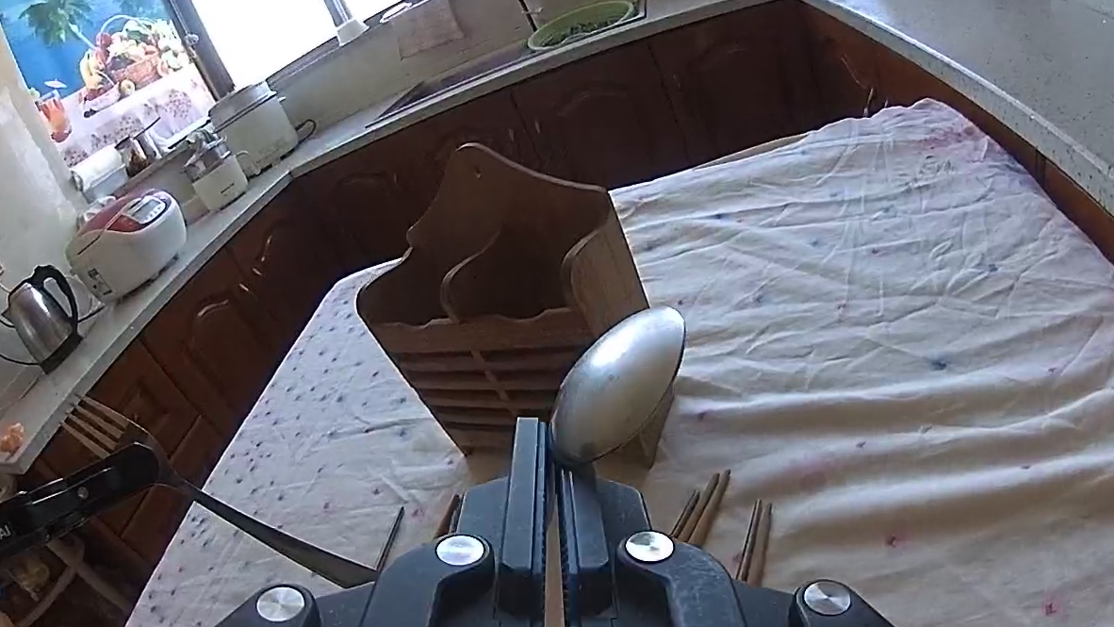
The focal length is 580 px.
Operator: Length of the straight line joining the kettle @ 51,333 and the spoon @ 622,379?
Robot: approximately 1.52m
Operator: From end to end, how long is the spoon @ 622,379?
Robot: approximately 0.04m
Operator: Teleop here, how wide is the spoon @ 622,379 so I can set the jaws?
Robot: approximately 0.02m
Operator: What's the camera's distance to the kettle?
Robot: approximately 1.03m
